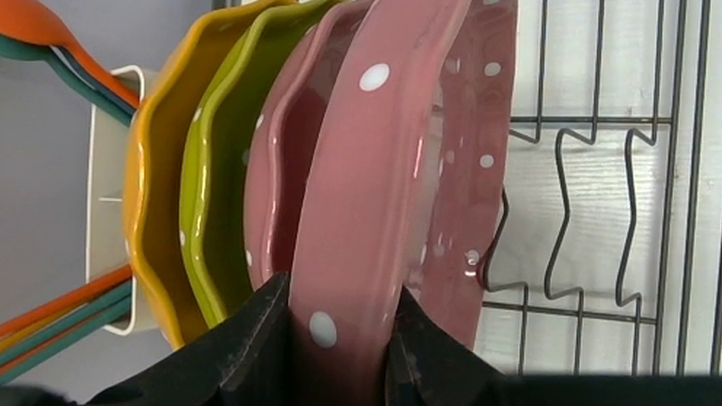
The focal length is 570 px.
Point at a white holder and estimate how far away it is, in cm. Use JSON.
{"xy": [106, 214], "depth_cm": 29.2}
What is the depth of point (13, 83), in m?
0.279
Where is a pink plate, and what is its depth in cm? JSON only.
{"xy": [280, 138], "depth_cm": 19.3}
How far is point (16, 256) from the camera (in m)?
0.286
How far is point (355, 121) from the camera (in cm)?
10.0
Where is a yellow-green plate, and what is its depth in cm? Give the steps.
Location: (223, 153)
Edge pixels: (193, 292), (286, 5)
Apparent size = √((286 - 193)² + (292 - 5)²) = 302 px
True size ≈ 12.0 cm
Distance from the camera = focal length × true size / apparent size = 570 × 12.0 / 302 = 22.6 cm
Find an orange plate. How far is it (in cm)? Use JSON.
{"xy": [155, 198], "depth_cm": 21.5}
